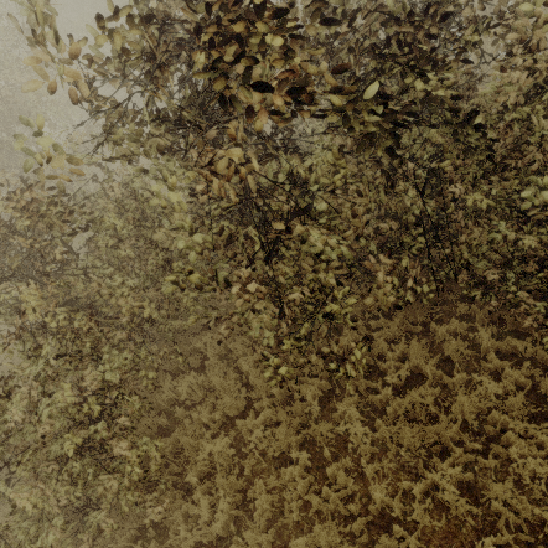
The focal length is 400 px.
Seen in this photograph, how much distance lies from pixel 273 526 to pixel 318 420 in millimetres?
1794

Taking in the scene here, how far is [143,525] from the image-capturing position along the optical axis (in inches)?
267

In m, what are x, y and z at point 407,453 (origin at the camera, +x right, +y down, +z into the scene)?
(1.99, 2.70, 6.04)

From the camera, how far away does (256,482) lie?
665cm

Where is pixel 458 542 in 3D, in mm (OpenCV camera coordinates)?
(2402, 3524, 5292)

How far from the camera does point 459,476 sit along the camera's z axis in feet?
18.4

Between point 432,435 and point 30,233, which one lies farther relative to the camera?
point 30,233

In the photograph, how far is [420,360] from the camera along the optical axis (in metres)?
6.78

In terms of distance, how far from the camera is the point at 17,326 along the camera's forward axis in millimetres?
5197

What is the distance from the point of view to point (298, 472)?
6.36m

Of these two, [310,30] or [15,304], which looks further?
[15,304]

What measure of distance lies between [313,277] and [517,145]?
113 inches

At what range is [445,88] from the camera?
3.93 m

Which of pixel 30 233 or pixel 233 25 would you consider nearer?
pixel 233 25

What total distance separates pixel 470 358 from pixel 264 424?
150 inches

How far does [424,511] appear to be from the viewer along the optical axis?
222 inches

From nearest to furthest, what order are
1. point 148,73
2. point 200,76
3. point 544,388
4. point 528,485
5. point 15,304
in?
1. point 200,76
2. point 148,73
3. point 528,485
4. point 544,388
5. point 15,304

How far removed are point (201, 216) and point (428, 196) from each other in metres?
2.99

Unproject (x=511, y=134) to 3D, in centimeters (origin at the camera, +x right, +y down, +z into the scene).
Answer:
(272, -160, 472)

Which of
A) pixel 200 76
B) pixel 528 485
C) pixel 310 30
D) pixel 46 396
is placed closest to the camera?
pixel 200 76

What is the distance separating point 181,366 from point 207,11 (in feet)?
23.8

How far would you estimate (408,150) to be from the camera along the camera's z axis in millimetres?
5826

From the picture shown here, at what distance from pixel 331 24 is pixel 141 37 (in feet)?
6.67
